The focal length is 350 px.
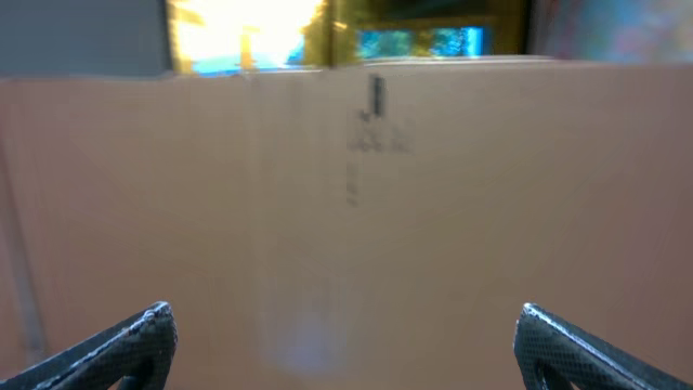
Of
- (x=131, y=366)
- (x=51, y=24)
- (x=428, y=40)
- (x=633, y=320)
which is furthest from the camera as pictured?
(x=51, y=24)

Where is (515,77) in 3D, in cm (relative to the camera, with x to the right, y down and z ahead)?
(26.2, -17.6, 53.0)

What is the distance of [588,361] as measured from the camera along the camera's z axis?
0.07m

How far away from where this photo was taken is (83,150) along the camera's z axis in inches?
31.02

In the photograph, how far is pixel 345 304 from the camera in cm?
68.5

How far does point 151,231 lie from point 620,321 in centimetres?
91.3

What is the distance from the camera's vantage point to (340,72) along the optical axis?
1.957ft

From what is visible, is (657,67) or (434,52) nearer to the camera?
(657,67)

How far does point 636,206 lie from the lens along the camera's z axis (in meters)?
0.52

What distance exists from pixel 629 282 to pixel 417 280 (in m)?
0.33

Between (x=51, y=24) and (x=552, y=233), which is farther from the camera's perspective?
(x=51, y=24)

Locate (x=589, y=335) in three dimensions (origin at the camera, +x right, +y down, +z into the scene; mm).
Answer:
(52, 30, 73)

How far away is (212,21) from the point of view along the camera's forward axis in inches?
97.97

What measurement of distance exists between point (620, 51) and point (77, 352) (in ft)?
4.55

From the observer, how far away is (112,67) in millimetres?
2580

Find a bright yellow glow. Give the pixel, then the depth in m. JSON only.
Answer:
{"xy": [243, 22], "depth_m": 2.442}

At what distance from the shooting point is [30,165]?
2.779 feet

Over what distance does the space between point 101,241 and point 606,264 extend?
3.391 ft
